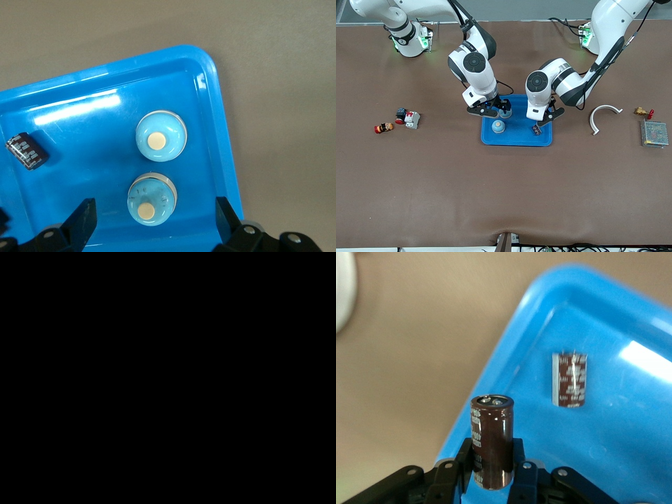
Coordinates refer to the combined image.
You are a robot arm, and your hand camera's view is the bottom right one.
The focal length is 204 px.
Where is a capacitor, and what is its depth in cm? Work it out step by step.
Pixel: (492, 442)
Endpoints: (492, 395), (492, 490)
Span in pixels = 490 - 395 = 95 px
Physical span ~ 6.5 cm
Distance = focal length * physical span / span in pixels = 204 * 6.5 / 95 = 14.0 cm
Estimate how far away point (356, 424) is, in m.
0.281
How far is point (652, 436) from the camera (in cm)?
19.0
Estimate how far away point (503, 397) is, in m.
0.143
